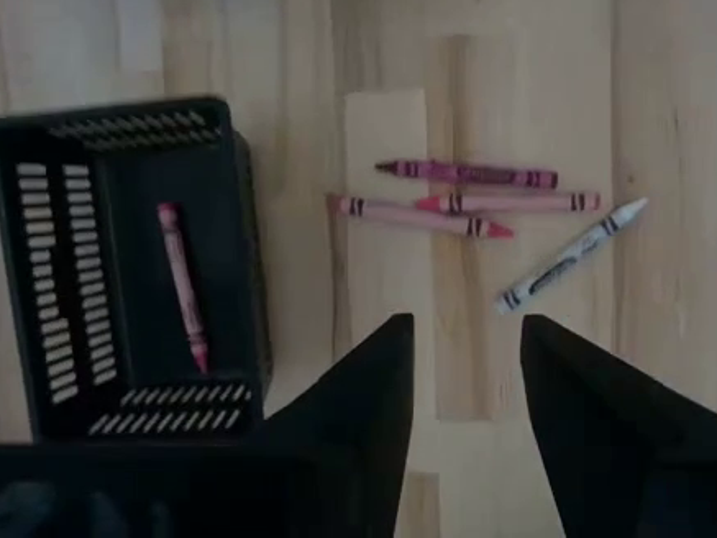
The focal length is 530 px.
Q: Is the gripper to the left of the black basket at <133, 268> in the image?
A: No
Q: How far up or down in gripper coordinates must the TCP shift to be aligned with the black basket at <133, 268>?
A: Down 5.4 cm
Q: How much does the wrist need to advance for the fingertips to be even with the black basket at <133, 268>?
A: 17.0 cm
